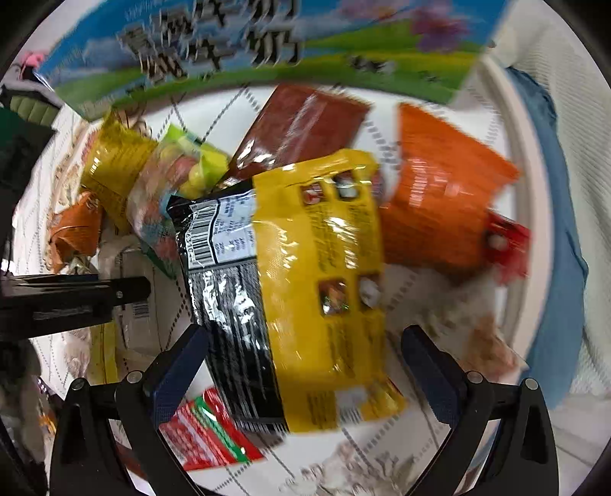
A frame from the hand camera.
camera range gap point 366,453 over point 229,332:
25 mm
nearer the camera, point 340,450 or point 196,129:
point 340,450
line length point 196,129 to point 229,332:
155 mm
point 451,117 depth estimate:
133 mm
point 220,161 z distance from camera:
134 mm
point 348,93 depth estimate:
137 mm
